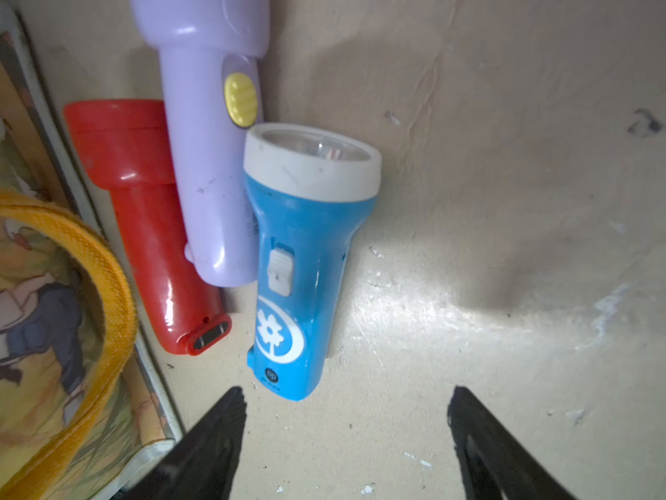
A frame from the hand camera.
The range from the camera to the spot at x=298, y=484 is 8.2 inches.
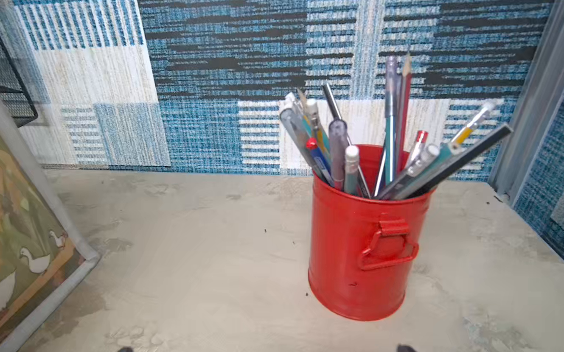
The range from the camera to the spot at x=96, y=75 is 19.4 inches.
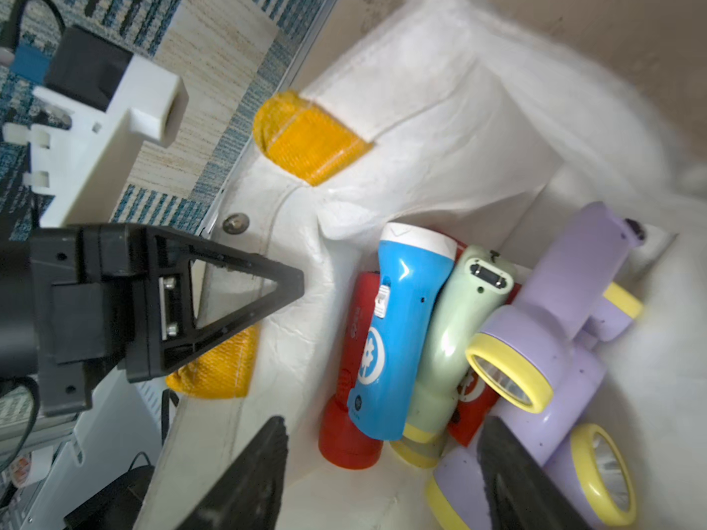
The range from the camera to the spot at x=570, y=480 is 7.0 inches.
